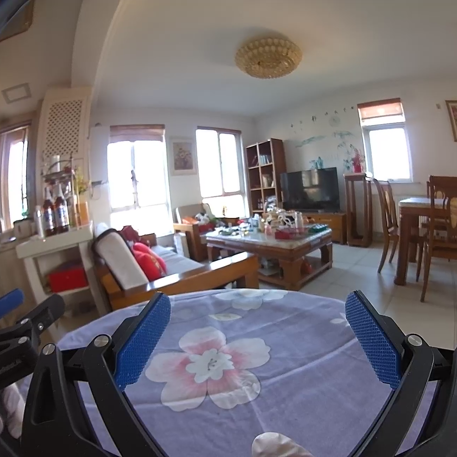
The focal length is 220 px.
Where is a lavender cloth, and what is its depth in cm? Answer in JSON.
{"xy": [321, 396], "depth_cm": 16.9}
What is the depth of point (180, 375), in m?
0.22
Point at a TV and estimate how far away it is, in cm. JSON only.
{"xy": [310, 189], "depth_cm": 370.4}
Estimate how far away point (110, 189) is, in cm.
273.5
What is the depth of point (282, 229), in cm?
214.3
